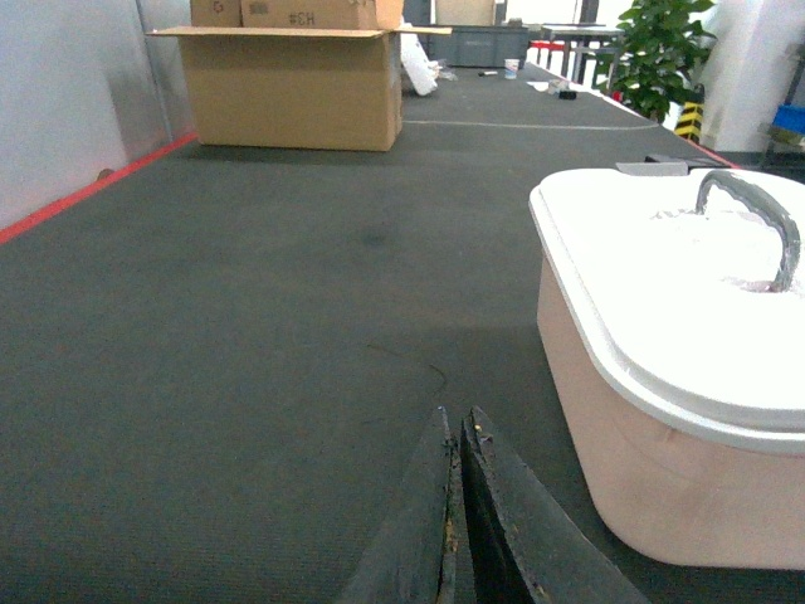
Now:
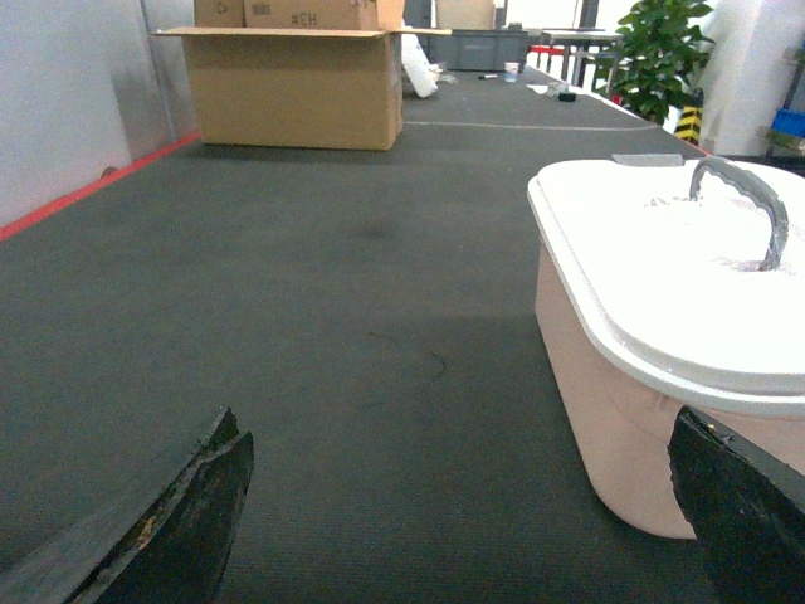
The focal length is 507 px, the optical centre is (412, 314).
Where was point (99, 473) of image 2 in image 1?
[93, 495]
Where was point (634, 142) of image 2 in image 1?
[636, 143]
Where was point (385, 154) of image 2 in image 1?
[384, 154]
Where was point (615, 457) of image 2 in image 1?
[620, 483]
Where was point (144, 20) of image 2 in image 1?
[139, 20]
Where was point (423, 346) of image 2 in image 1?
[423, 359]
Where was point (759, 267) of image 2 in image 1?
[768, 288]
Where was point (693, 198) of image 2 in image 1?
[700, 211]
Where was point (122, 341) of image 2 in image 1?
[117, 354]
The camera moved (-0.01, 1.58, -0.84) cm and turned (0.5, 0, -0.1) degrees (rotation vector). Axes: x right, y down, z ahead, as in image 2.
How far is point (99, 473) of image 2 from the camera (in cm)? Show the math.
Match in image 1: (93, 495)
Lens distortion: small
Without the rotation = (93, 495) rotated by (-0.5, 0, 0.1) degrees = (92, 499)
Parallax in y = 499 - 473 = 26 px
Pixels from centre = 499 - 314 = 185 px
Depth = (focal length · move down - pixels from centre · move ahead) / parallax = (507 · 1.58 - 185 · (-0.84)) / 26 = (801.06 - (-155.4)) / 26 = 956.46 / 26 = 36.8 cm
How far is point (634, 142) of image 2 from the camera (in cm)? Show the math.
Match in image 1: (636, 143)
Lens distortion: small
Without the rotation = (636, 143) rotated by (-0.5, 0, 0.1) degrees = (636, 148)
Parallax in y = 148 - 142 = 6 px, too small to triangulate
Depth by eye ≈ 130.2 cm
